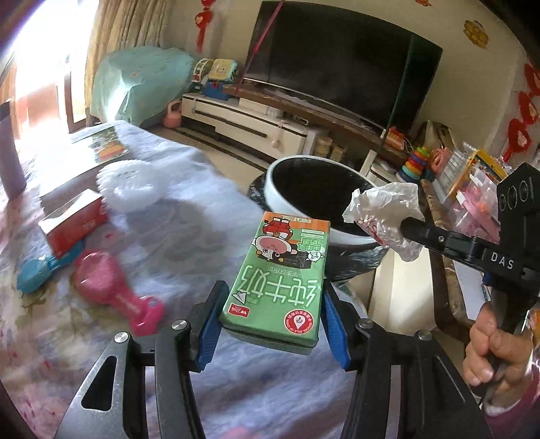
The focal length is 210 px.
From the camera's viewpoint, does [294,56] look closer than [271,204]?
No

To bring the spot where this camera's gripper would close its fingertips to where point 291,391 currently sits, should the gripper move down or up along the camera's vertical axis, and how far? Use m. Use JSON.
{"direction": "down", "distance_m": 0.086}

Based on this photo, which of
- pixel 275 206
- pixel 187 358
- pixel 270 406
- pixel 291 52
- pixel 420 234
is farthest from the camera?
pixel 291 52

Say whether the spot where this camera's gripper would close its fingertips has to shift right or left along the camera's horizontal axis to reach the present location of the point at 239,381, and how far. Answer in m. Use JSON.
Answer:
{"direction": "left", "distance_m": 0.025}

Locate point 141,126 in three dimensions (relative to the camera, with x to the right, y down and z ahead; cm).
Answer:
(-109.2, -88.8, 135.6)

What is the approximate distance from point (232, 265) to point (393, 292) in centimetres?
70.8

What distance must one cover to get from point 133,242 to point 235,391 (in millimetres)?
166

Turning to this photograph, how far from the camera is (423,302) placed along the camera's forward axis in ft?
1.53

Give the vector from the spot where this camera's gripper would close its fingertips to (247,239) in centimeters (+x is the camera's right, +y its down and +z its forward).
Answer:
(-2.6, -2.9, 8.5)

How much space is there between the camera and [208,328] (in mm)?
82

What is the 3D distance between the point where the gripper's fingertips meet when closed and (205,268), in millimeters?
81

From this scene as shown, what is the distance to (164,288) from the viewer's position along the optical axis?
0.16m

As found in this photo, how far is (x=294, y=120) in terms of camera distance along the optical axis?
3.938 ft

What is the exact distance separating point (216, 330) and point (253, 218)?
15.8cm

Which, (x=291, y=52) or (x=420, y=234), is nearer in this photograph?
(x=420, y=234)

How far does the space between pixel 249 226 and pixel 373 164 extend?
1137 millimetres

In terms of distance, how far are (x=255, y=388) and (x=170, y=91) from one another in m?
1.95

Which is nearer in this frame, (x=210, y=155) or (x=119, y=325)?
(x=119, y=325)

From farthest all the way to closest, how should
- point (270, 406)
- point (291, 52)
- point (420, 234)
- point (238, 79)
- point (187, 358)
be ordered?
point (238, 79) > point (291, 52) > point (420, 234) > point (270, 406) > point (187, 358)

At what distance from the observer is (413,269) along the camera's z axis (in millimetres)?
626

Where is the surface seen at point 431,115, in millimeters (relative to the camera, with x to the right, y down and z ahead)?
(1083, -808, 995)

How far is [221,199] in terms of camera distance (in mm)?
245

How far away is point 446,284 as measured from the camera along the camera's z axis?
0.34m

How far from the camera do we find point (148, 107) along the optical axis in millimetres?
1266

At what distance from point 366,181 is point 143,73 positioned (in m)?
1.91

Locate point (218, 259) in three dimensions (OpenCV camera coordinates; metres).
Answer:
(-0.051, 0.024, 0.193)

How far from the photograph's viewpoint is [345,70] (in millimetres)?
973
